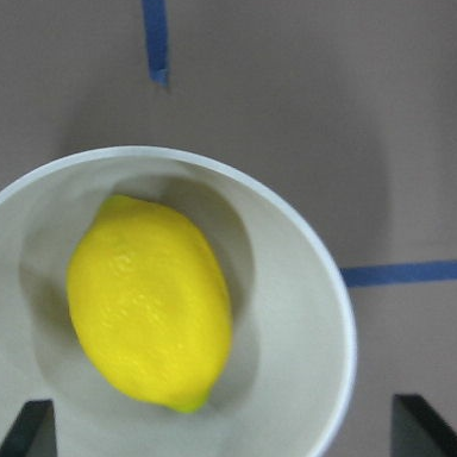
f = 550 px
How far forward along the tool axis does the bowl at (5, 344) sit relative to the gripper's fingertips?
6.9 cm

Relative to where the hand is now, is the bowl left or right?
Left

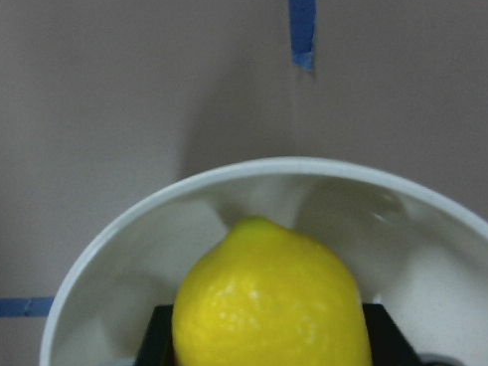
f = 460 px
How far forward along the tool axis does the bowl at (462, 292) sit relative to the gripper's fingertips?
2.0 cm

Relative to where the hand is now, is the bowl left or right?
Right

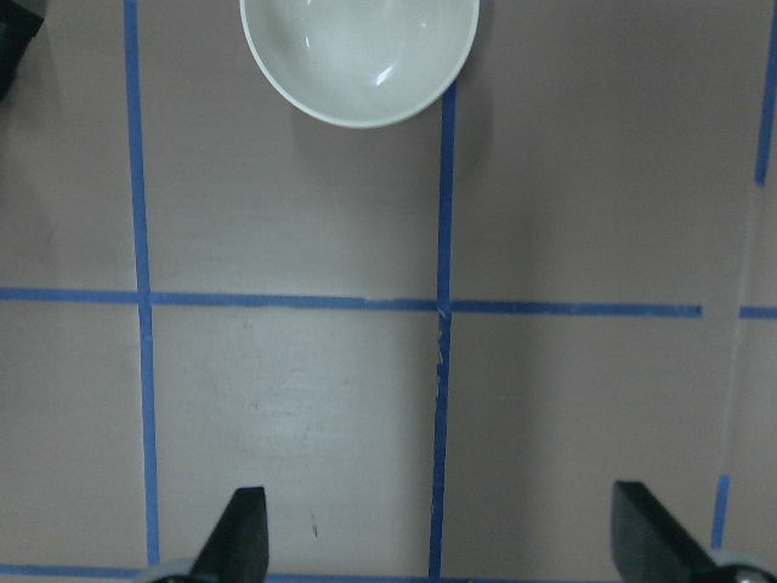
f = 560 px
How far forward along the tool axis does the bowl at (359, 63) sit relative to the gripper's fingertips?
28.4 cm

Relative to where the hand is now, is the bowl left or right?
Left

